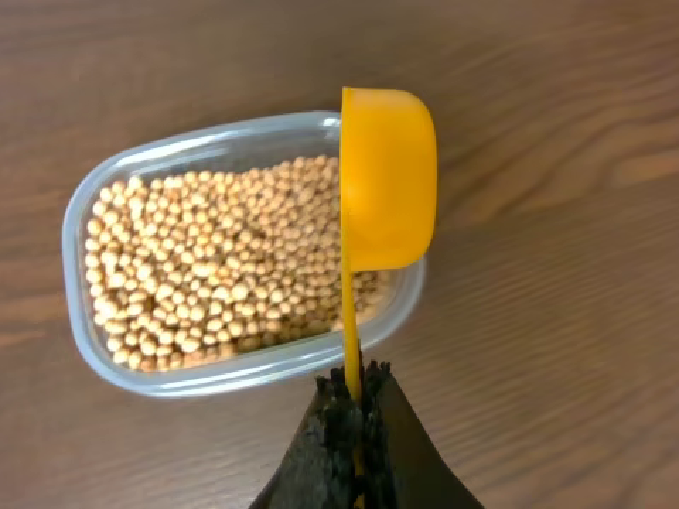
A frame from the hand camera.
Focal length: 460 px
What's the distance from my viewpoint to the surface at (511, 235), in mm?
Approx. 290 mm

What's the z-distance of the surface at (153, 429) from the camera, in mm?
Approx. 258 mm

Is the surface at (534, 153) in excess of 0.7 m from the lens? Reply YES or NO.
NO

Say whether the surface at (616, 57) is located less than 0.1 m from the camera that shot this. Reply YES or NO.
NO

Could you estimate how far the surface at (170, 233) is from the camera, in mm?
Approx. 232 mm

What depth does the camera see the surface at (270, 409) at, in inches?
Approx. 10.3 in

